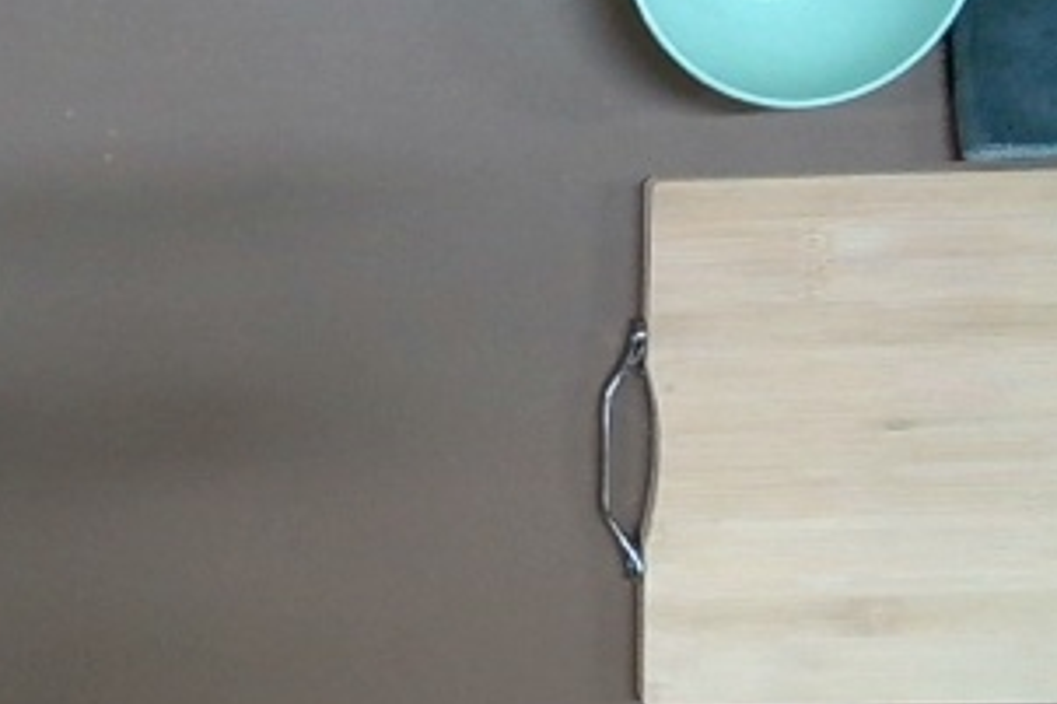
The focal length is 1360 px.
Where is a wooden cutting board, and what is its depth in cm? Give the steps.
Pixel: (936, 460)
Edge pixels: (1039, 173), (1039, 702)
Span in the image = 702 - 173 = 529 px
Actual span ≈ 23.4 cm
Distance = focal length * actual span / span in the image = 1360 * 23.4 / 529 = 60.2 cm
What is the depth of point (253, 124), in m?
0.566
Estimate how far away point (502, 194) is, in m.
0.570
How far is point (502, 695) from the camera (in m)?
0.608
